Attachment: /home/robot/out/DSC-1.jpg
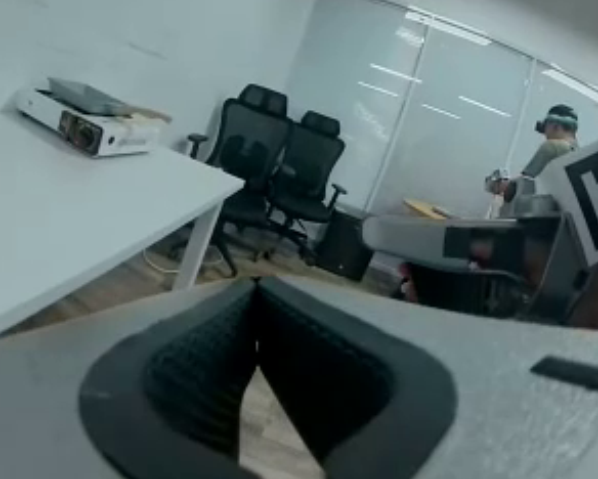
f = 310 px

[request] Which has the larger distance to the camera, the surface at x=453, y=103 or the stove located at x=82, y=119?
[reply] The surface at x=453, y=103
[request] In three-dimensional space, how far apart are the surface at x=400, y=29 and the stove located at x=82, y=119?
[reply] 9.2 ft
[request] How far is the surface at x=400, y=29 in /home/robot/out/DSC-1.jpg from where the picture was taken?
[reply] 7.7 ft
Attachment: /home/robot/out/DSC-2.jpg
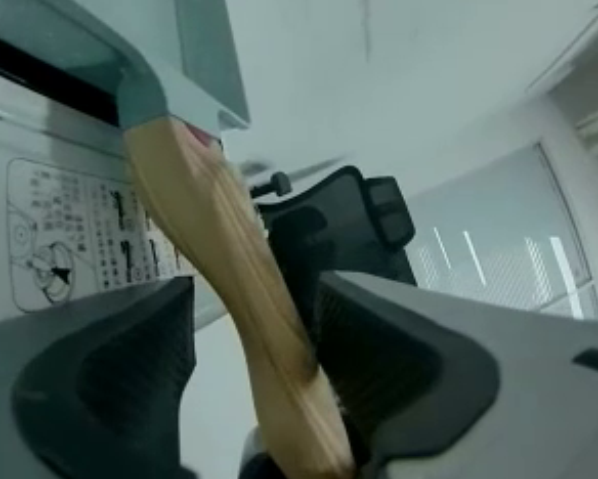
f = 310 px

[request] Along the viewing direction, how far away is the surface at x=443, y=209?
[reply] 7.0 ft
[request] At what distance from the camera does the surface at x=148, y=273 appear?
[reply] 0.4 ft
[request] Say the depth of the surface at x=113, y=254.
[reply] 0.3 ft
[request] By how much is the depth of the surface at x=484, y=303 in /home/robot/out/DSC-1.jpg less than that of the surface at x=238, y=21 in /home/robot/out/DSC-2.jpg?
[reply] 0.5 ft
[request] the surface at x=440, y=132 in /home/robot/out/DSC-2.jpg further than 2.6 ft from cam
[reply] Yep
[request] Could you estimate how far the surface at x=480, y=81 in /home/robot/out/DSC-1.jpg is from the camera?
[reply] 8.0 ft
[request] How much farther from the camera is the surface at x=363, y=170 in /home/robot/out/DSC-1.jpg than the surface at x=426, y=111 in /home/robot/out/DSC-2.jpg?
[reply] 5.4 ft
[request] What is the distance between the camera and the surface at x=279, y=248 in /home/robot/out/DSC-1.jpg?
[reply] 8.8 ft
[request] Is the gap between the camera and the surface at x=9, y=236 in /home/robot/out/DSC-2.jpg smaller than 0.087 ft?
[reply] Nope
